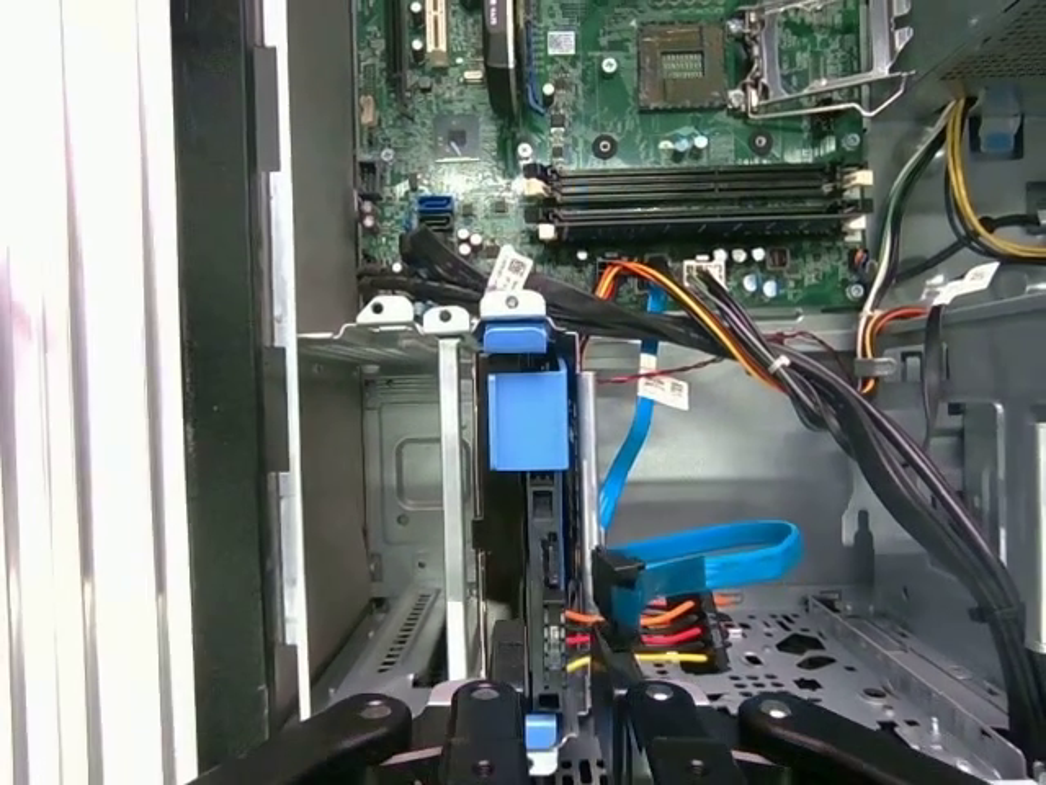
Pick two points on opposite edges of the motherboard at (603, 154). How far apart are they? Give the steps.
True size ≈ 24.5 cm
Opposite edges: (358, 154), (863, 154)
Size in the image = 863 - 358 = 505 px
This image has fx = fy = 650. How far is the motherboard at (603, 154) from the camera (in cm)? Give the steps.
Depth = focal length × true size / size in the image = 650 × 24.5 / 505 = 31.5 cm
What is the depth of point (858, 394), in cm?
25.0
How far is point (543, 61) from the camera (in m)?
0.32
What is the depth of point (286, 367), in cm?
16.6
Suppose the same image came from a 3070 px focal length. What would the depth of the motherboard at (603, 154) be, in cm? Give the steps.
Depth = focal length × true size / size in the image = 3070 × 24.5 / 505 = 148.9 cm
